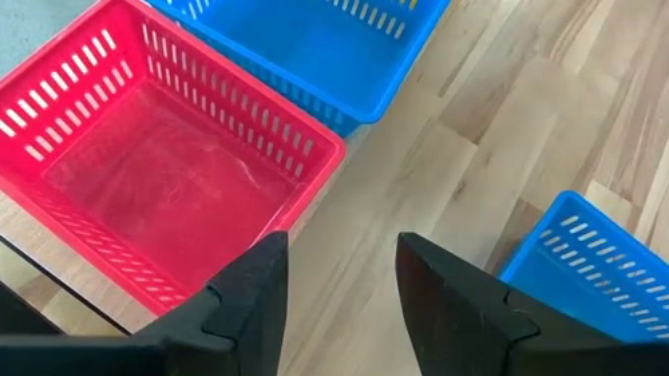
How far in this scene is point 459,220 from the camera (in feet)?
1.065

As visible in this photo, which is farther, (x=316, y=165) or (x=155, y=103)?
(x=155, y=103)

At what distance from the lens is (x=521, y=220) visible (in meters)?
0.332

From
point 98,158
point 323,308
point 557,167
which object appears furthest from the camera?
point 557,167

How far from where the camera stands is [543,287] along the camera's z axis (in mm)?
315

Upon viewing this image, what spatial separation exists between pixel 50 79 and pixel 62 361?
233 mm

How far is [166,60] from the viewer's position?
24.7 centimetres

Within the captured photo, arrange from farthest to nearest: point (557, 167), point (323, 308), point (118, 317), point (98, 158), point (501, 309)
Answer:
point (557, 167) → point (323, 308) → point (98, 158) → point (118, 317) → point (501, 309)

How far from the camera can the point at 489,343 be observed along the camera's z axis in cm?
6.6

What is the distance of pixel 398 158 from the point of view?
1.095ft

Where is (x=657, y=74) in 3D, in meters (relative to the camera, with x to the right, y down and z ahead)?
(0.294, -0.104, 0.405)

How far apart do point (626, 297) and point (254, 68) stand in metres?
0.287

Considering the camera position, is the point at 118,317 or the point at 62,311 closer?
the point at 118,317

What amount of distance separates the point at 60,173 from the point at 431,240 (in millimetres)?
245

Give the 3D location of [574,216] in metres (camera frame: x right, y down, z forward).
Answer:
(0.154, 0.018, 0.285)

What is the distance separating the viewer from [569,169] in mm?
355

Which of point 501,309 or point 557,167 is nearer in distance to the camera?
point 501,309

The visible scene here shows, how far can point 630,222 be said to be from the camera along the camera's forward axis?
1.136 feet

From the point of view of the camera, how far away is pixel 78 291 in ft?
0.769

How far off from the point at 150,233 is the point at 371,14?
0.697ft

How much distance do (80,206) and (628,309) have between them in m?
0.362

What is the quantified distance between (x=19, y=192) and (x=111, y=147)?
7.5 cm

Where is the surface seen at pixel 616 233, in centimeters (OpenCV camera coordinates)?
(17.3, 2.8, 27.5)
